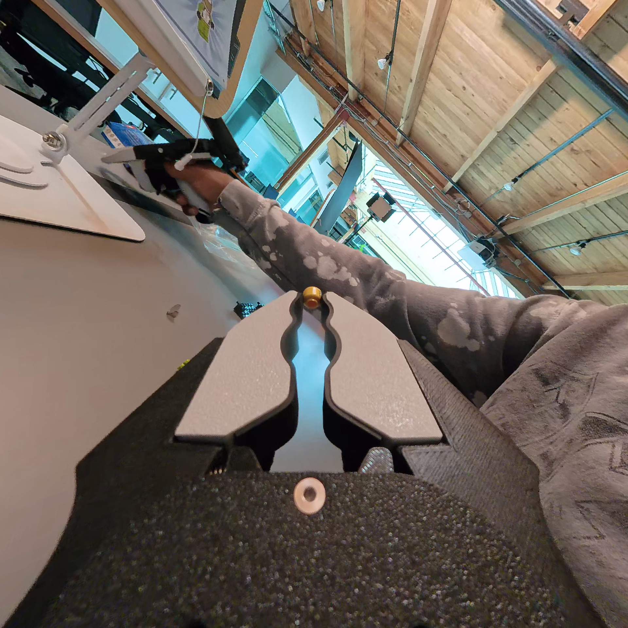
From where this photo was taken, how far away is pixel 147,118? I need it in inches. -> 62.2
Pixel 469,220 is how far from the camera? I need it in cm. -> 488.5
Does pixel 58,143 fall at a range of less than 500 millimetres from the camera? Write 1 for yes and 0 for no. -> 1
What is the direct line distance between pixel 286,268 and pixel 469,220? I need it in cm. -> 560.9
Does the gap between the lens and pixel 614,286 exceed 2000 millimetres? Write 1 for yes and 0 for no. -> 1
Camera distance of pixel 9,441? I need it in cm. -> 10.4
